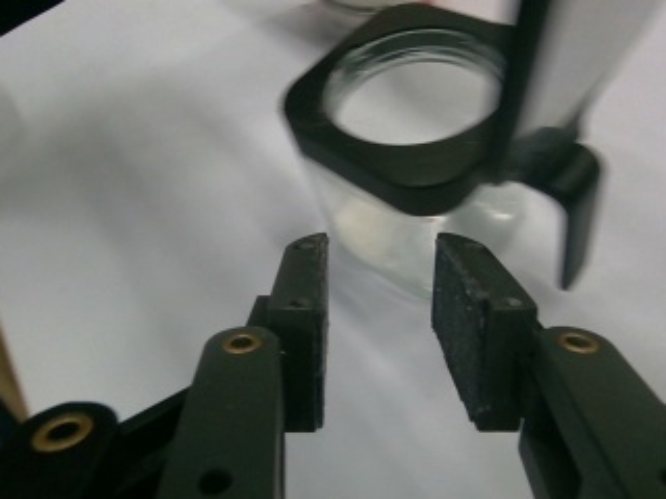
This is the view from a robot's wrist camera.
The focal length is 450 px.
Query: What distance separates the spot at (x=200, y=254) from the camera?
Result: ~23.5 cm.
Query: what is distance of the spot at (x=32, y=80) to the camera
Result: ~38.1 cm.
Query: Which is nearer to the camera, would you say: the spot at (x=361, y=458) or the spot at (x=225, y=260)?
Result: The spot at (x=361, y=458).
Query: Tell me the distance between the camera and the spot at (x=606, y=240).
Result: ~18.3 cm.
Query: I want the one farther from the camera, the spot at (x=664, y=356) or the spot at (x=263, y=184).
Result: The spot at (x=263, y=184).
